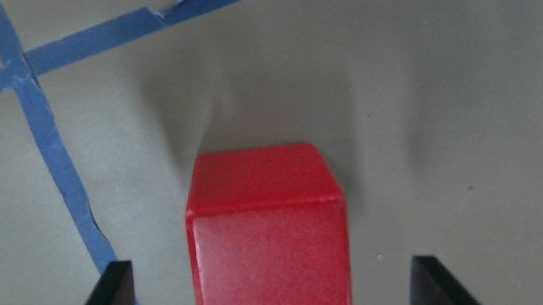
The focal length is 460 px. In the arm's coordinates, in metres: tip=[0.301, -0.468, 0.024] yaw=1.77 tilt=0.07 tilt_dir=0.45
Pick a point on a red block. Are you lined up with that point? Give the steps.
Red block: pixel (267, 211)
Where the gripper would land: (268, 268)
Error right in the image ≈ -0.002 m
Error up in the image ≈ 0.030 m
Image right, in the arm's axes = (cos(yaw), sin(yaw)) = (cos(1.77), sin(1.77)) = (-0.198, 0.980)
Image up, in the arm's axes = (-sin(yaw), cos(yaw)) = (-0.980, -0.198)
Move = error right * image right + error up * image up = -0.002 * (-0.198, 0.980) + 0.030 * (-0.980, -0.198) = (-0.029, -0.008) m
Goal = tip + move = (0.301, -0.468) + (-0.029, -0.008) = (0.272, -0.476) m
Length of the move = sqrt((-0.029)^2 + (-0.008)^2) = 0.030 m
Lined up (within 0.02 m)? 0.030 >= 0.02, so no
